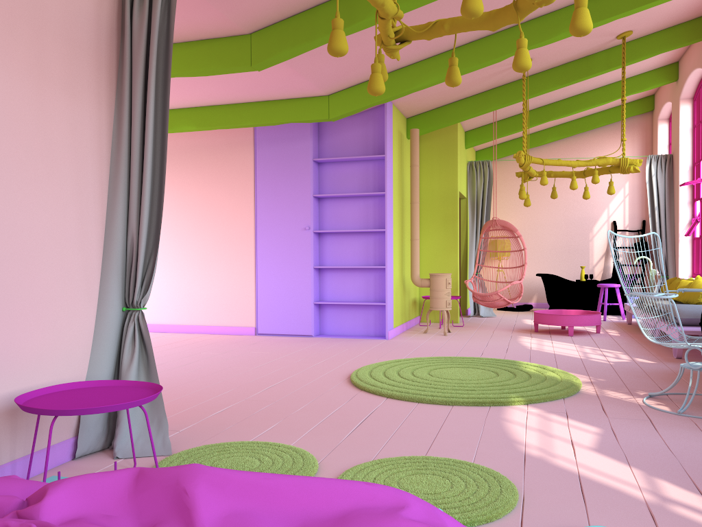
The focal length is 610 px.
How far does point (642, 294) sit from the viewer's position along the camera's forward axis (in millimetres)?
4073

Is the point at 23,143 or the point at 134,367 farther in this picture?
the point at 134,367

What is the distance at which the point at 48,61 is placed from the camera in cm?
302

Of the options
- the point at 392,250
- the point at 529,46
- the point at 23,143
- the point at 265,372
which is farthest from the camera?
the point at 392,250

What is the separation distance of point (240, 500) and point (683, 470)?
2400mm

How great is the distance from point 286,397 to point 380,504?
3.05m

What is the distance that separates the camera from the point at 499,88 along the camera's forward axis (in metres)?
8.46

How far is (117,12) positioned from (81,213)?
1.22 metres

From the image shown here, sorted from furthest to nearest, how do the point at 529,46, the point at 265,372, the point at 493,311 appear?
1. the point at 493,311
2. the point at 529,46
3. the point at 265,372

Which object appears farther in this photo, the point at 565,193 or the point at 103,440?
the point at 565,193

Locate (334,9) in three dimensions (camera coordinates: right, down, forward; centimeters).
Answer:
(-14, -210, 490)

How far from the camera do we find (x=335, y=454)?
10.6 feet

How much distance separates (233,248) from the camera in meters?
8.34

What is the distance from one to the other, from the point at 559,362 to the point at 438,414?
2.44m

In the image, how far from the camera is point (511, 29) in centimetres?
645

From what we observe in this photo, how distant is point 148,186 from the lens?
3405mm

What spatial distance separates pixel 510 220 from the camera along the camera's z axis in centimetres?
1254

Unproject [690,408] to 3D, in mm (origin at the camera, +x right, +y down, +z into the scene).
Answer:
(2314, 940, 4141)

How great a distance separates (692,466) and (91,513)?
110 inches

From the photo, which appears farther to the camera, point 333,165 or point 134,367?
point 333,165

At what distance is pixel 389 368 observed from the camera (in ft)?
17.8

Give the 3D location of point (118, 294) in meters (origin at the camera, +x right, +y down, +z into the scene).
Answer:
(-1.31, 0.14, 3.42)

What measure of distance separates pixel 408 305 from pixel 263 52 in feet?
15.7
